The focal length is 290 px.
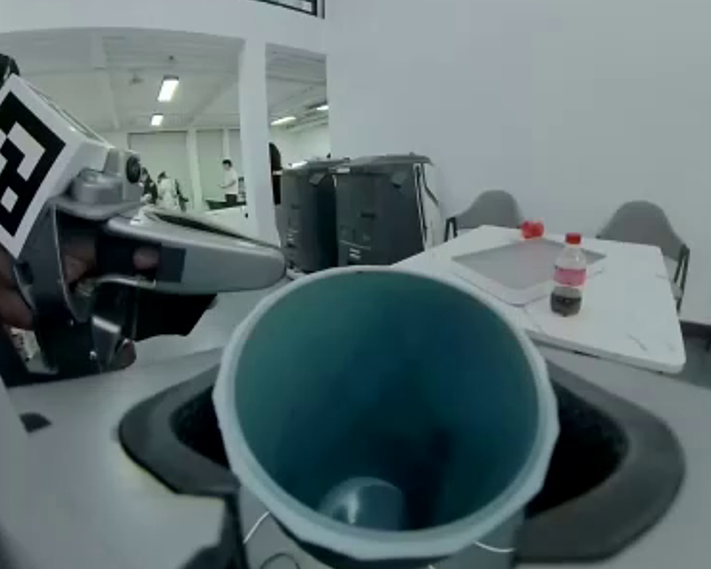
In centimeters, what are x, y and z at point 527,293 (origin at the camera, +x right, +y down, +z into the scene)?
(35.1, 3.1, 54.8)

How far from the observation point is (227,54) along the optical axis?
9.013 ft

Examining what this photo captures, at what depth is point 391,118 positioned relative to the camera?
2260 millimetres

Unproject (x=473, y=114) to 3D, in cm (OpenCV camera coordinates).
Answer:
(83.4, -117.6, 170.0)

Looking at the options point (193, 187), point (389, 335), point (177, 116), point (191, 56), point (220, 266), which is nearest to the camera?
point (389, 335)

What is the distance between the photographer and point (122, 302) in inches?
5.93

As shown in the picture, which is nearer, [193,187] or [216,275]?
[216,275]

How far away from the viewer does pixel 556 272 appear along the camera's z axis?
18.87 inches

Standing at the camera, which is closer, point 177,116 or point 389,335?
point 389,335

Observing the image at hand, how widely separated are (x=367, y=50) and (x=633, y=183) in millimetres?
2494

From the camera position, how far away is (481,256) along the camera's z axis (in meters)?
0.757

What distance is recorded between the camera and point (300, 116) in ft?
16.962

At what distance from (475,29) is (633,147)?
1.329 meters

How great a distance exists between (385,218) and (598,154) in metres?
1.350

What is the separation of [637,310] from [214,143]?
689.3 centimetres

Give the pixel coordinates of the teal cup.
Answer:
(383, 420)

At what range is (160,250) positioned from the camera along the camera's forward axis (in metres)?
0.138

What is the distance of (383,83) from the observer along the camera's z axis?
2.184 meters
